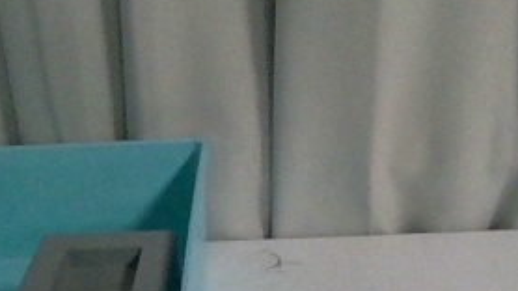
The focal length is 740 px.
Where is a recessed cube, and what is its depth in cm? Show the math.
Pixel: (107, 277)
Opposite edges: (23, 282), (166, 276)
Span in pixels = √((166 - 23)² + (282 - 276)²) = 143 px
Actual span ≈ 8.7 cm
Depth = focal length × actual span / span in pixels = 740 × 8.7 / 143 = 45.0 cm
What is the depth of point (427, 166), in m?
0.612
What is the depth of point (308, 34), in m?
0.529
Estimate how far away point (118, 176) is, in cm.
58.0
